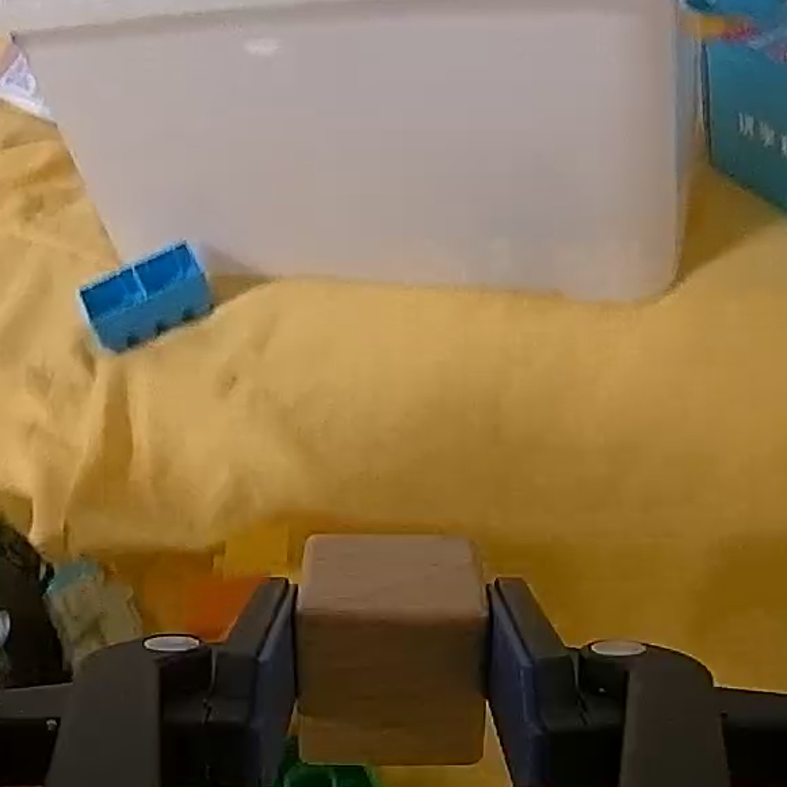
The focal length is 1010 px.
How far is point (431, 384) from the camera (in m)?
0.340
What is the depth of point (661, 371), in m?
0.324
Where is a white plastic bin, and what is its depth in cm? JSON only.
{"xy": [404, 107], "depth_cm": 32.2}
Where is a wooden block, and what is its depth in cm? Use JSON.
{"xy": [392, 641], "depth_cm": 12.3}
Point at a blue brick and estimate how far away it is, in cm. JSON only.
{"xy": [145, 295], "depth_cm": 37.7}
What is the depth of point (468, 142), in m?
0.326
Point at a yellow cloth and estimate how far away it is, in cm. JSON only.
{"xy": [675, 407], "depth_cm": 31.1}
